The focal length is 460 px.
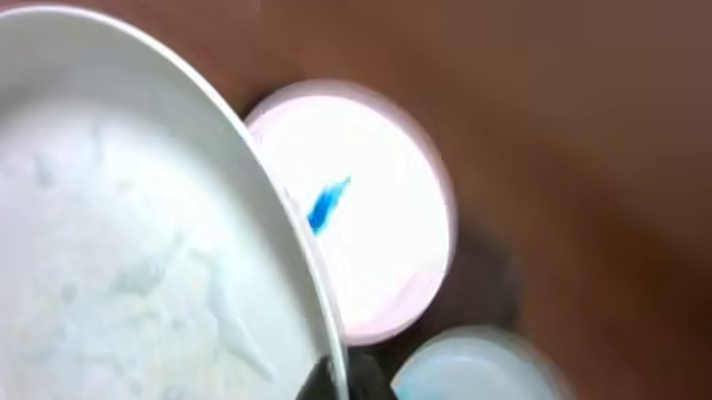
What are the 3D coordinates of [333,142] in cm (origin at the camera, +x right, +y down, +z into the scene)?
(-1.8, -4.6, 36.7)

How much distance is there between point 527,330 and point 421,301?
145 mm

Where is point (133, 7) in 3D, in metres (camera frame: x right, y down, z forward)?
(-0.162, -0.140, 0.331)

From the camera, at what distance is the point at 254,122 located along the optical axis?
337mm

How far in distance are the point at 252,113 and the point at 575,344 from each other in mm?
387

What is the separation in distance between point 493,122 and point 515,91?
0.06m

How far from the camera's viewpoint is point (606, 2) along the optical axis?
44.2 centimetres

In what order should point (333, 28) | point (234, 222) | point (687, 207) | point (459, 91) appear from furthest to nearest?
point (687, 207) > point (459, 91) > point (333, 28) > point (234, 222)

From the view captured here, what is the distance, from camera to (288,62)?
393 mm

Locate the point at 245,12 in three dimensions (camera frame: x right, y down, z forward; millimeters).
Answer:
(-93, -159, 388)

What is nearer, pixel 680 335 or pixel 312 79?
pixel 312 79

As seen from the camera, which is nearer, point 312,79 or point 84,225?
point 84,225

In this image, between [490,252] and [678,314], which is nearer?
[490,252]

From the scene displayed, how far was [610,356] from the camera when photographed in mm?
491

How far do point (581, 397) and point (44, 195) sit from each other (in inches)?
18.82

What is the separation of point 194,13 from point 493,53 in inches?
12.83

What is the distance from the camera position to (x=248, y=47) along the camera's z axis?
1.230ft

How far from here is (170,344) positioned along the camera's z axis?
118 mm

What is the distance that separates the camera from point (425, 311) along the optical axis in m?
0.37

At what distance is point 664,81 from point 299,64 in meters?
0.38

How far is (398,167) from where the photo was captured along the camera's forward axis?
392 mm

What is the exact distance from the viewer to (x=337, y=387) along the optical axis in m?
0.08

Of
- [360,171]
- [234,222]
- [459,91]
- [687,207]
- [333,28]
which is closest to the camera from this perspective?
[234,222]
